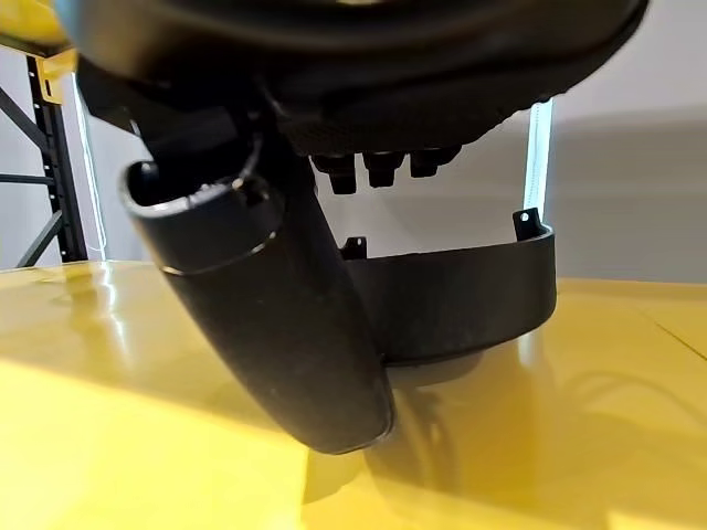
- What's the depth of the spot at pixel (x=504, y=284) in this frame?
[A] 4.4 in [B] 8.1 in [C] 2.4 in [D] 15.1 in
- A
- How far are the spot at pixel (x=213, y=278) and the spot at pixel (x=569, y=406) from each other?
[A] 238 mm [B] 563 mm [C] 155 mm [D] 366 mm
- C
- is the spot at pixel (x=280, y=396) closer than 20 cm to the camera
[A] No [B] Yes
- B
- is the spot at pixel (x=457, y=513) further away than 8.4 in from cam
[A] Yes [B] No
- B
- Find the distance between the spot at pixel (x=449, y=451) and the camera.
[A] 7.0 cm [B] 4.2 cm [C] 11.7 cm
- C
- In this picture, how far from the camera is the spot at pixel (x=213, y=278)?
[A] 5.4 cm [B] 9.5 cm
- A
